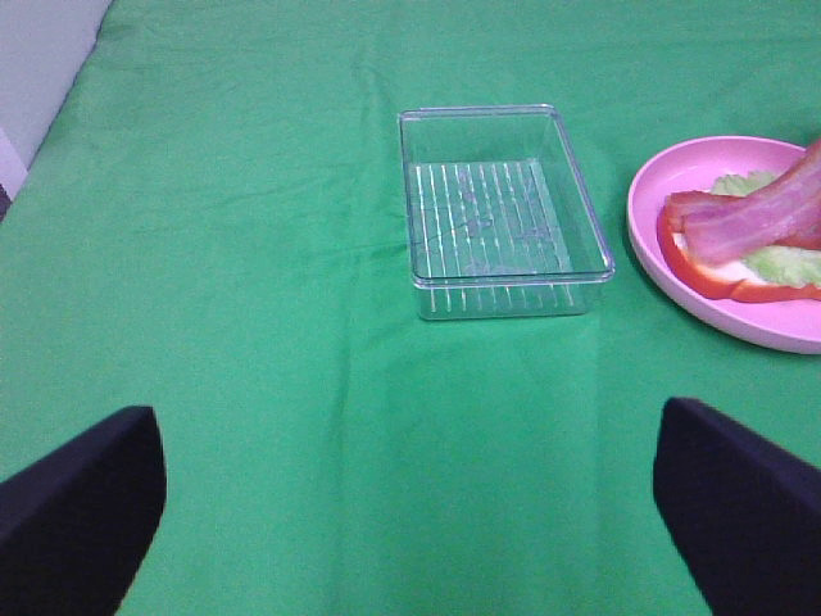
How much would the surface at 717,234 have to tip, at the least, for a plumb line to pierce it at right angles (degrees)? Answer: About 13°
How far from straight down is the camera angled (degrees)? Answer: About 38°
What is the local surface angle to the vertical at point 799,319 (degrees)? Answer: About 87°
